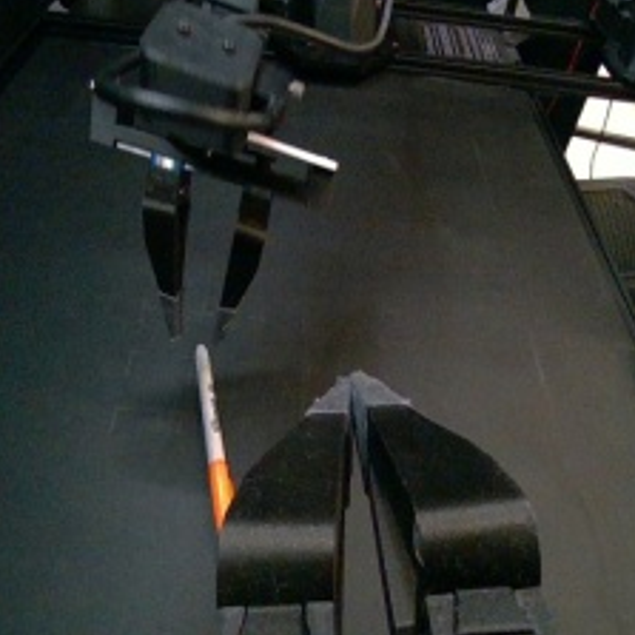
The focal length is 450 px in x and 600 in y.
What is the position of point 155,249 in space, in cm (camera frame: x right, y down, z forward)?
(-10.4, -3.3, 28.9)

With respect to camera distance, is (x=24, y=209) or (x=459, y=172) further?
(x=459, y=172)

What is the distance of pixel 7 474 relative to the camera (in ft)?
1.076

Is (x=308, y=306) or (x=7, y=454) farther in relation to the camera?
(x=308, y=306)

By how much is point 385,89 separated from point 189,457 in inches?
19.93

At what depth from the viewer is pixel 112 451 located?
0.341 metres

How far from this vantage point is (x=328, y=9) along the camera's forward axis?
2.126 ft

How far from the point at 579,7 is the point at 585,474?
0.775 m

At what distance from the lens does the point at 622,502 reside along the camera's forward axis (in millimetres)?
340

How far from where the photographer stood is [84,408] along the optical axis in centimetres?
35.9

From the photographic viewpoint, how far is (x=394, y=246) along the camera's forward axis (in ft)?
1.584

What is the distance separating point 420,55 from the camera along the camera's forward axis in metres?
0.706

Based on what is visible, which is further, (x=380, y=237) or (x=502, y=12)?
(x=502, y=12)

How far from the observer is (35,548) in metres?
0.302

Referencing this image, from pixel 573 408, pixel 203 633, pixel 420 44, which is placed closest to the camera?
pixel 203 633

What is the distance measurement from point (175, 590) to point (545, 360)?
1.136 feet

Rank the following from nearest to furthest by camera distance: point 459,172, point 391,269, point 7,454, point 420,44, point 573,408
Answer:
point 7,454, point 573,408, point 391,269, point 459,172, point 420,44

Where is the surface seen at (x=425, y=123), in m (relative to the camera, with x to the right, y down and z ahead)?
(0.152, -0.204, 0.622)

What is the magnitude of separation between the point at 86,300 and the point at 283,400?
201 mm

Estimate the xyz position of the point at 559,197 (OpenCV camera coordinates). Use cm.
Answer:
(30.5, -11.3, 54.9)

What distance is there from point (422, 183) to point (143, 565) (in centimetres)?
42.7

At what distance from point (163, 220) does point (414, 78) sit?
1.761 feet

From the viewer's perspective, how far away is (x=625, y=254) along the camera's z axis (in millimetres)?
779
